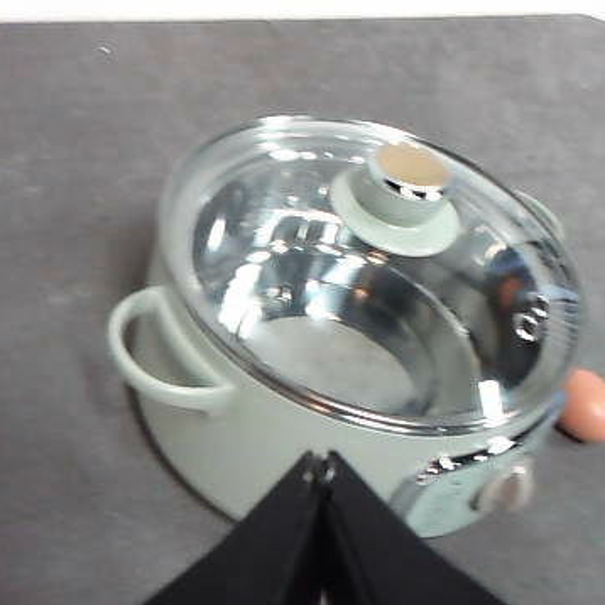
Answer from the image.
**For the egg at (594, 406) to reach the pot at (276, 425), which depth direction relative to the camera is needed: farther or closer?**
Closer

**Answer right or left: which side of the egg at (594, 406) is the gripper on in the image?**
Left

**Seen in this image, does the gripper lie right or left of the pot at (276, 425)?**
Right

